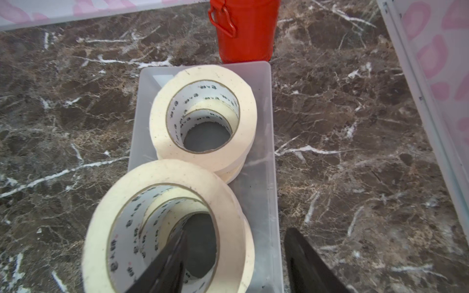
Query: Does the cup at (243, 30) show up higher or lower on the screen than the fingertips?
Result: higher
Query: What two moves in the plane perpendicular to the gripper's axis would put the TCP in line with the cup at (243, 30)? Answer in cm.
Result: right by 1.2 cm, up by 11.8 cm
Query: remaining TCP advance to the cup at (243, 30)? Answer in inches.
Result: 7.2 in
